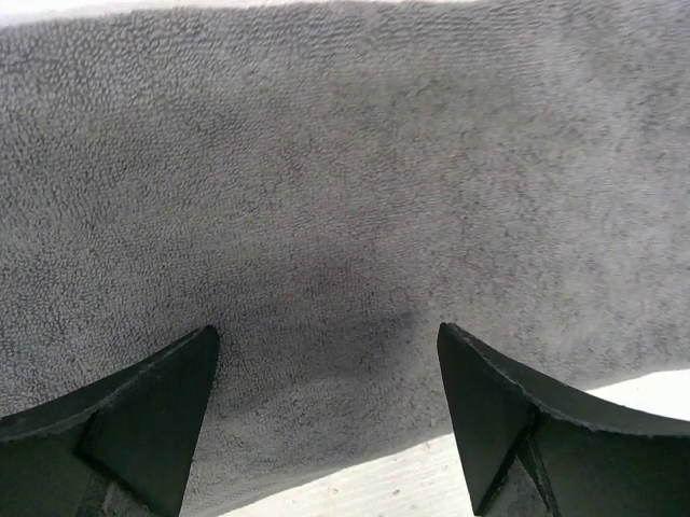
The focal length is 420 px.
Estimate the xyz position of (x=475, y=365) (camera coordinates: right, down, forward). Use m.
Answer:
(0.032, 0.027, 0.107)

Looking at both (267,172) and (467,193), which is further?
(467,193)

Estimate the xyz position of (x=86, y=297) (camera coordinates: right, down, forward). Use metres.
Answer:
(-0.085, 0.011, 0.133)

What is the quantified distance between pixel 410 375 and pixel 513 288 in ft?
0.185

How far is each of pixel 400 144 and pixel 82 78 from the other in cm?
9.7

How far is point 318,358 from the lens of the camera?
16.0 centimetres

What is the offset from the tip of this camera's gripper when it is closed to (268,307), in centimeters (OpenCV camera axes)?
(-2.1, -0.8, 0.1)

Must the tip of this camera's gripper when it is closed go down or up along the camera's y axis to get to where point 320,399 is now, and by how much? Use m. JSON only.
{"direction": "down", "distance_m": 0.029}

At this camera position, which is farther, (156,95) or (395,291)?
(395,291)

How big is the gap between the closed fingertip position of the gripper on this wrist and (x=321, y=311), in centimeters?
1.0

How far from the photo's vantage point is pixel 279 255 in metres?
0.145

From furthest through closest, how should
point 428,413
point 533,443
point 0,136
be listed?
point 428,413, point 0,136, point 533,443

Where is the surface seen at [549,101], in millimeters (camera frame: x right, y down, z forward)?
(74, -60, 157)

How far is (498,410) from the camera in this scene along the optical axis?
0.302 ft

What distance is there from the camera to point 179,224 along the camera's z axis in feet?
0.439

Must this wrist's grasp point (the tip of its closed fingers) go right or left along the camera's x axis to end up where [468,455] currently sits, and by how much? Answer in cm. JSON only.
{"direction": "right", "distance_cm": 4.0}

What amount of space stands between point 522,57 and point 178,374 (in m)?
0.154

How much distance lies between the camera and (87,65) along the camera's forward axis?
11.6 cm

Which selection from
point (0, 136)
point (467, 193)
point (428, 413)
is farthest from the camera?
point (428, 413)

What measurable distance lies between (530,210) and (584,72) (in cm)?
5.5

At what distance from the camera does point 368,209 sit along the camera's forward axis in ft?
0.489

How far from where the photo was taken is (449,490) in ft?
0.729

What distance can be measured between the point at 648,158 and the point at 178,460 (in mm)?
209

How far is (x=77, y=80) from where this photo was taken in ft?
0.381

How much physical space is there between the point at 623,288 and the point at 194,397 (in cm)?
18.8

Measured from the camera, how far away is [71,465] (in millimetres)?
68
